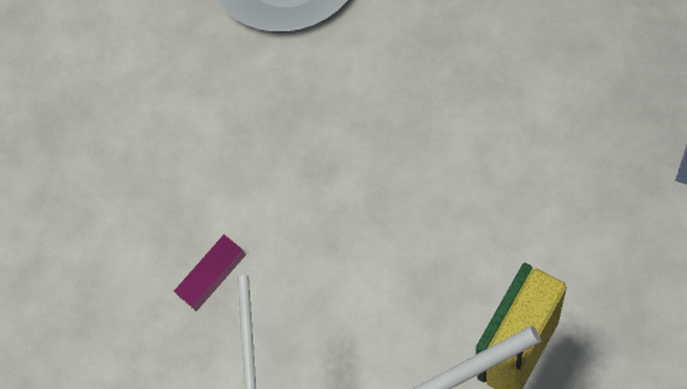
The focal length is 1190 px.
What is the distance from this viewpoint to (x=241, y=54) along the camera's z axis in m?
1.073

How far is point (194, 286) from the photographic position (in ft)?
3.234

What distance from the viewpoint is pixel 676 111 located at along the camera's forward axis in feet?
3.306

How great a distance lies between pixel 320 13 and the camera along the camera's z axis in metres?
1.060
